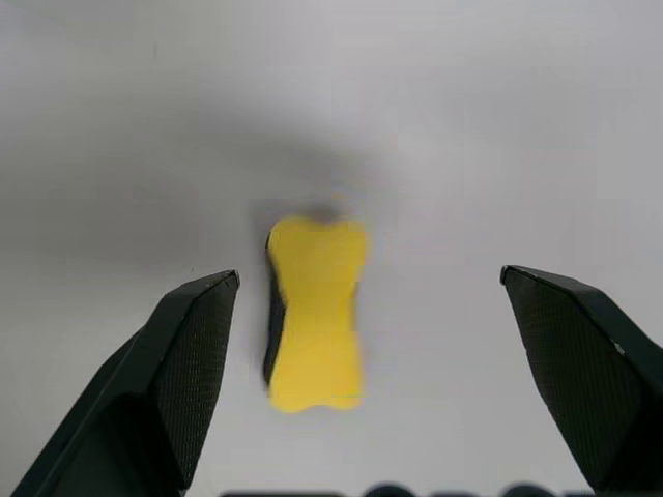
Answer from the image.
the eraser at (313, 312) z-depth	15.9 centimetres.
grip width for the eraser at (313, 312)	3.5 centimetres.
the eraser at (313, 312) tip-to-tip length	7.4 centimetres.
